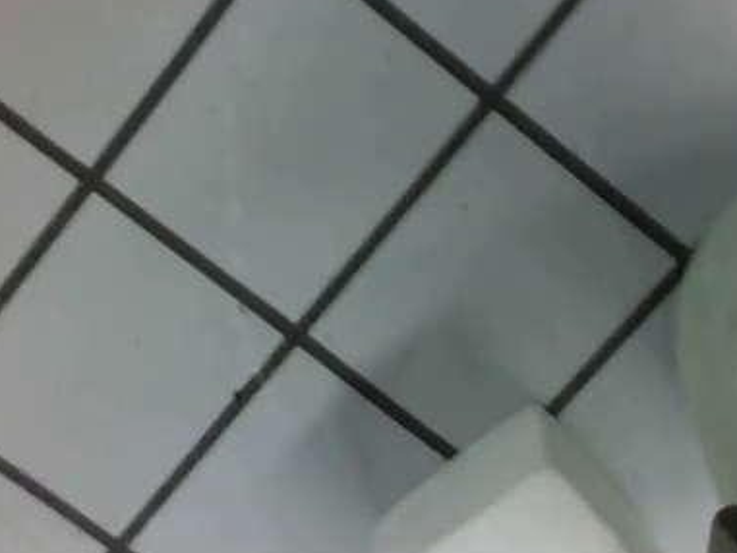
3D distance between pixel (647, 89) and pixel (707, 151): 1.5 centimeters
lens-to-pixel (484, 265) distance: 21.1 centimeters
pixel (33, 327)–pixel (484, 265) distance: 8.2 centimeters
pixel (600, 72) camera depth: 20.4 centimeters
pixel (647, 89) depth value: 20.5 centimeters
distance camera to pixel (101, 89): 20.4 centimeters
